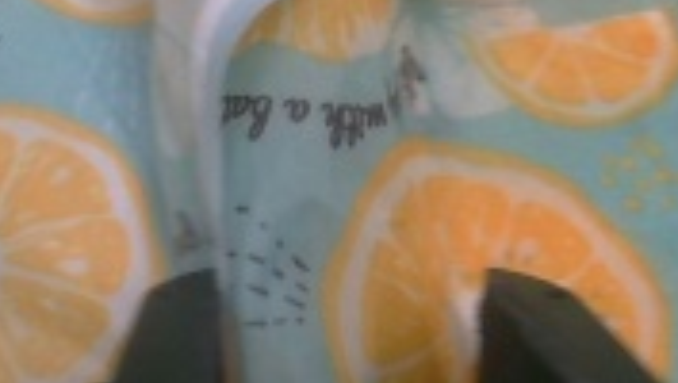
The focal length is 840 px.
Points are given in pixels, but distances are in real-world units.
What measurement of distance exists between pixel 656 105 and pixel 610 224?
0.021 meters

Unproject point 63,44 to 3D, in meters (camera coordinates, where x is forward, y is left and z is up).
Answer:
(0.129, 0.043, 0.023)

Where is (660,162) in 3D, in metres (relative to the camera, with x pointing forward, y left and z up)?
(0.117, -0.043, 0.003)

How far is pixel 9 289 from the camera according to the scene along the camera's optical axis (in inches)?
4.40

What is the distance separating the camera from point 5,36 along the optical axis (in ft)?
0.426

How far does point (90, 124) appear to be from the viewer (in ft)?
0.383

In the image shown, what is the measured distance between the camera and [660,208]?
0.113m

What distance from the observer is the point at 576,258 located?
0.354 feet

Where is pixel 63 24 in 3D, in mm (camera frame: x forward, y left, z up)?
(128, 42, 25)

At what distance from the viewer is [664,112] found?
121mm

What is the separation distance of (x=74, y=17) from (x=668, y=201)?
0.289ft

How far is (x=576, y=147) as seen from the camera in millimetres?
117

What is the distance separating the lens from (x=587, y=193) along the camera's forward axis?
4.46 inches

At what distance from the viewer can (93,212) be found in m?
0.102

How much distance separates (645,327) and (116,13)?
8.3cm

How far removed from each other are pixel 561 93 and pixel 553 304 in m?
0.042

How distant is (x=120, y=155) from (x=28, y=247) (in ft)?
0.070
